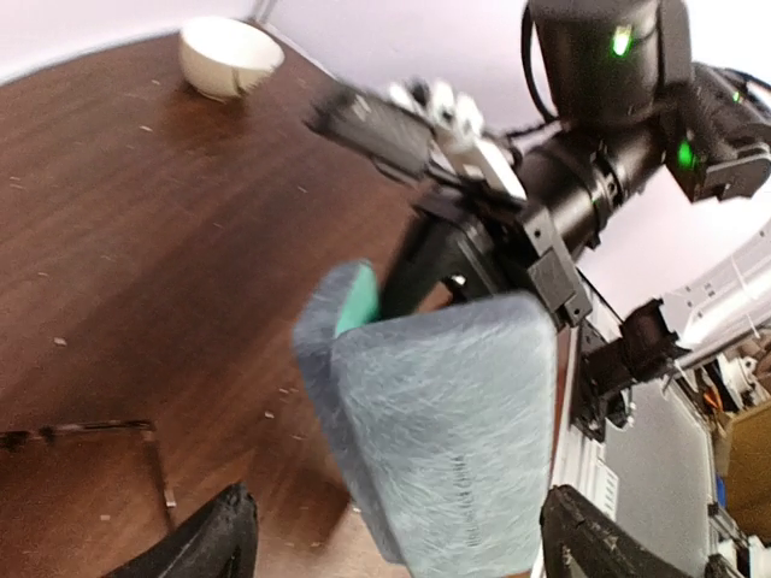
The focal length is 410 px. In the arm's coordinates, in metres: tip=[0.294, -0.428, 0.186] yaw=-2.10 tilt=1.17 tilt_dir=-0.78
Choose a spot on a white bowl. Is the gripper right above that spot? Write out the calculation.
White bowl: at (225, 71)
Going straight down, the gripper lands at: (254, 539)
Error right in the picture ≈ -0.145 m
Error up in the picture ≈ 0.372 m
Picture right, in the arm's axes = (cos(yaw), sin(yaw)) = (cos(-2.10), sin(-2.10)) = (-0.505, -0.863)
Picture up, in the arm's axes = (-sin(yaw), cos(yaw)) = (0.863, -0.505)
Move = error right × picture right + error up × picture up = -0.145 × (-0.505, -0.863) + 0.372 × (0.863, -0.505) = (0.394, -0.063) m
New position = tip + move = (0.294, -0.428) + (0.394, -0.063) = (0.688, -0.491) m
Distance to move = √(0.394² + (-0.063)²) = 0.399 m
Lined up (within 0.02 m)? 0.399 ≥ 0.02, so no
